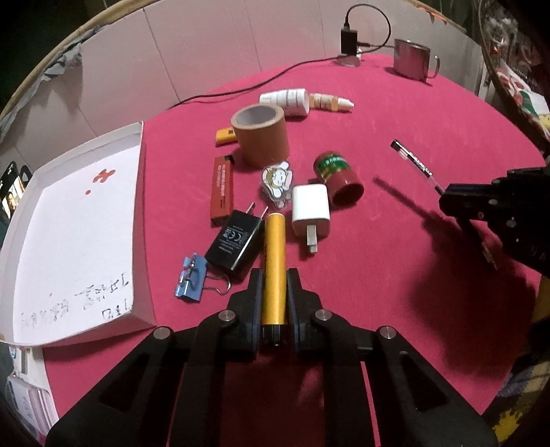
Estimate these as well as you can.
Suppose the gripper picks items starting from the bottom of the frame and working up. Which of the dropper bottle located at (330, 101) or the black charger located at (237, 239) does it pick first?
the black charger
Between the white charger located at (311, 209) and the blue binder clip, which would max() with key set to pixel x return, the white charger located at (311, 209) or the blue binder clip?
the white charger
In a per-half count of items, which half's total, right or left, does the blue binder clip add to?
left
Scanning the photo from the right edge inward, does the small yellow lighter located at (225, 135) show up earlier than the dropper bottle located at (330, 101)?
no
If the white charger located at (311, 209) were shoved straight toward the red lighter located at (221, 186), which way would it slide in the camera's view, left or right?
left
